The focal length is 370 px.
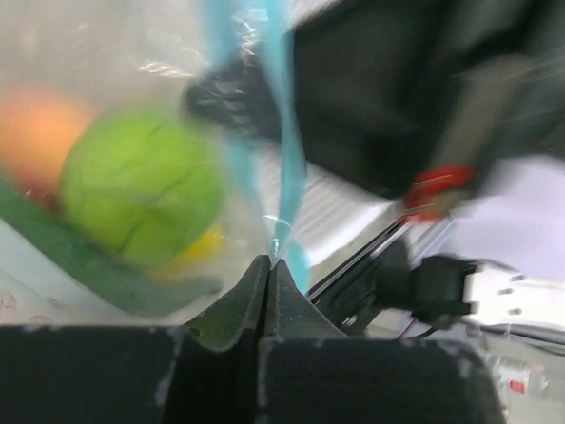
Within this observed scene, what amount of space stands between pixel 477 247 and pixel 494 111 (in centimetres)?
72.8

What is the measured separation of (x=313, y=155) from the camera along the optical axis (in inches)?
5.10

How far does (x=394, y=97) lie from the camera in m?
0.116

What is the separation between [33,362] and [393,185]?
0.106 m

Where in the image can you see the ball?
(141,195)

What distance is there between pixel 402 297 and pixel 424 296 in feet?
0.144

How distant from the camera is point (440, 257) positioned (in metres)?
0.450

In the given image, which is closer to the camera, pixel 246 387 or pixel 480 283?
pixel 246 387

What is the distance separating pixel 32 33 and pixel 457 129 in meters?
0.313

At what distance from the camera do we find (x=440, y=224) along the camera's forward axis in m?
0.701

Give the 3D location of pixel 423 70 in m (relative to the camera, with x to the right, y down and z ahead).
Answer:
(0.041, -0.041, 0.108)

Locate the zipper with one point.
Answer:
[290, 171]

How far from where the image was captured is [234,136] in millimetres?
135

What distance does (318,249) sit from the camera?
12.53 inches

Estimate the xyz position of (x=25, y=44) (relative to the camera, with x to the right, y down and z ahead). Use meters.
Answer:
(-0.188, -0.123, 0.274)

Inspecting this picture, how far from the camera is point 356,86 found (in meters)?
0.117

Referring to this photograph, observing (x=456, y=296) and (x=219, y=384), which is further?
(x=456, y=296)

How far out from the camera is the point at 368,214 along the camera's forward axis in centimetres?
36.9

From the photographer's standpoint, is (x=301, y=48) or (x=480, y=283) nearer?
(x=301, y=48)
